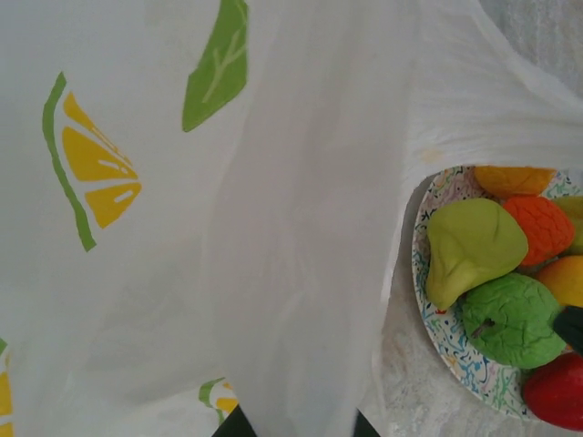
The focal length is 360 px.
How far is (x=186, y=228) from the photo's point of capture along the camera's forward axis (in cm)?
25.9

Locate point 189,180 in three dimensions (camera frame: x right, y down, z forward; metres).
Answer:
(-0.077, -0.030, 0.270)

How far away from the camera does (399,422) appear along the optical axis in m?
0.276

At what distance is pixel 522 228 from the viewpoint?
0.285m

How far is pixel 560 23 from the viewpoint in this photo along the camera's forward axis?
17.97 inches

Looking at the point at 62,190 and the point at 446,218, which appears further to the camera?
the point at 446,218

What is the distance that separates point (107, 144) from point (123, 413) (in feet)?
0.594

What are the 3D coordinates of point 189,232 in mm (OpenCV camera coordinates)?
(-73, 9, 259)

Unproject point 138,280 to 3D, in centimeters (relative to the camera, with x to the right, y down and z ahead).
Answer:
(-10.2, 4.1, 24.0)

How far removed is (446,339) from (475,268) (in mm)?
73

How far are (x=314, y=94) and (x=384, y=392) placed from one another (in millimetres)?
251

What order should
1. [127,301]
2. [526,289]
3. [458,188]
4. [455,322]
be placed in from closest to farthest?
[127,301] → [526,289] → [455,322] → [458,188]

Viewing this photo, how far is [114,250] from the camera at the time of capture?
23.9 cm

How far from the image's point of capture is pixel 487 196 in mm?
341

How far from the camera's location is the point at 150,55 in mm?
285

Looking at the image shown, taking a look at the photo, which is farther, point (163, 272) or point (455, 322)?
point (455, 322)

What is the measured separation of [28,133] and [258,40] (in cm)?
19.6

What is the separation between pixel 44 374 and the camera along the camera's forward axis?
8.21 inches

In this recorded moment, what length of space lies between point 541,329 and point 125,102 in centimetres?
34.5

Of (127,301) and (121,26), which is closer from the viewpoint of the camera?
(127,301)

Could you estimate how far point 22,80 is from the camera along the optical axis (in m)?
0.245

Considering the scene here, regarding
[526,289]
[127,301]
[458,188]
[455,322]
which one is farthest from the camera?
[458,188]

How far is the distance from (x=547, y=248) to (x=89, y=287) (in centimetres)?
34.0
